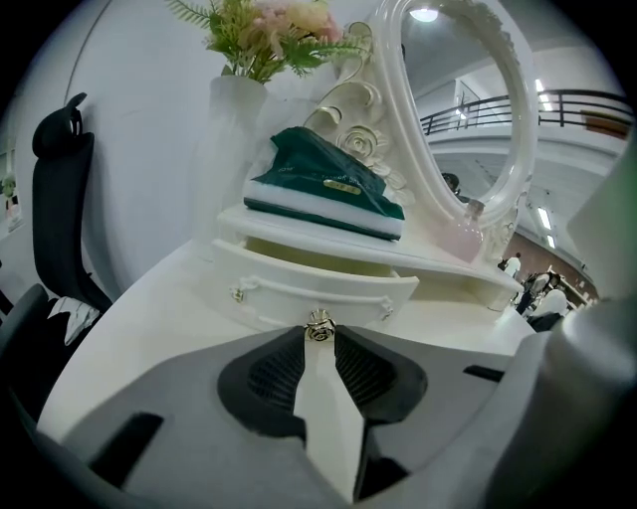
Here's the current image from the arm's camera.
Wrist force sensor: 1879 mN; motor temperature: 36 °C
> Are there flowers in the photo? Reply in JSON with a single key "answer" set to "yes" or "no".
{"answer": "yes"}
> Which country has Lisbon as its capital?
Portugal
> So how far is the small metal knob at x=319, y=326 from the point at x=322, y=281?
approximately 3.6 centimetres
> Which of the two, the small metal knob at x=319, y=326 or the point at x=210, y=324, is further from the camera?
the point at x=210, y=324
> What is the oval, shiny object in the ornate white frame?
A mirror
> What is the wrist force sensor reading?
1879 mN
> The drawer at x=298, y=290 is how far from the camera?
approximately 10.1 centimetres
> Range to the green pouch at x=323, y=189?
approximately 11.9 centimetres
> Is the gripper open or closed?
The gripper is partly open, with a gap between its two black fingers.
